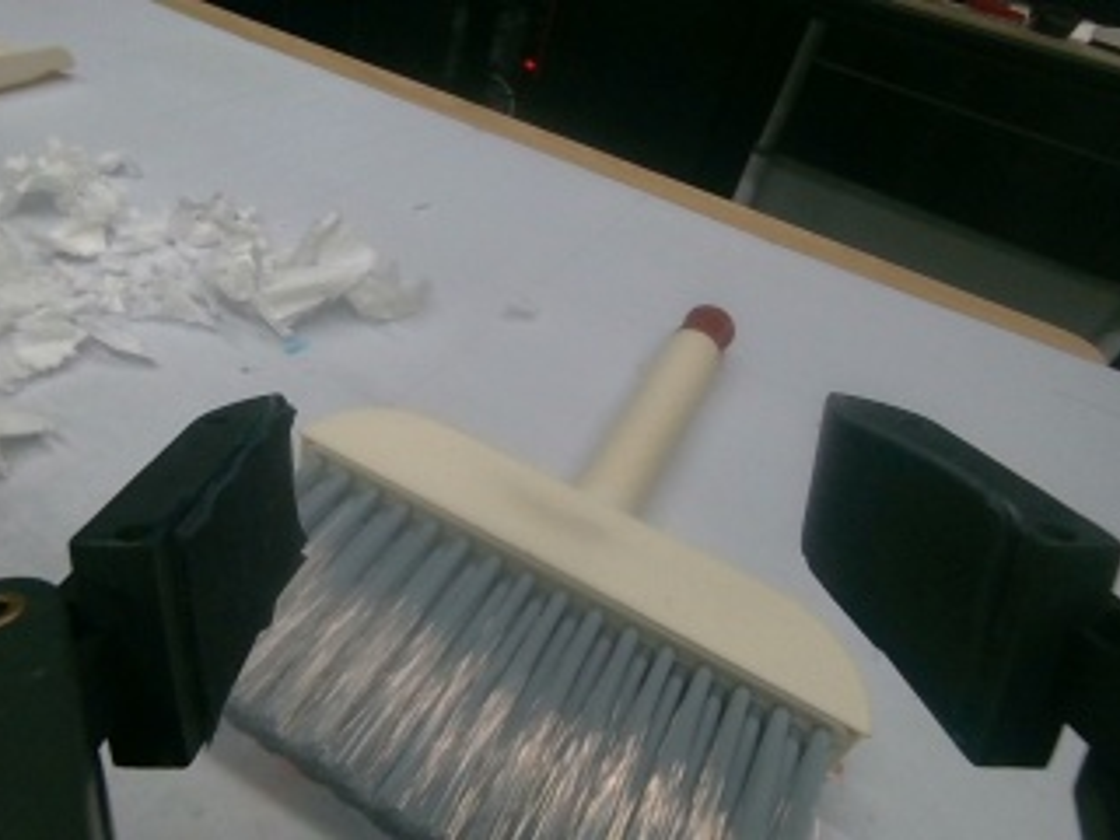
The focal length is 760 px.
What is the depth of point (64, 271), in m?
0.28
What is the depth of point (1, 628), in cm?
6.2
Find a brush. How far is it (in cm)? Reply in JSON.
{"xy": [526, 673], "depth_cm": 17.9}
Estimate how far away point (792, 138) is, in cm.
154.8
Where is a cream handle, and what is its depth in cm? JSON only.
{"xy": [621, 477], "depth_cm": 24.6}
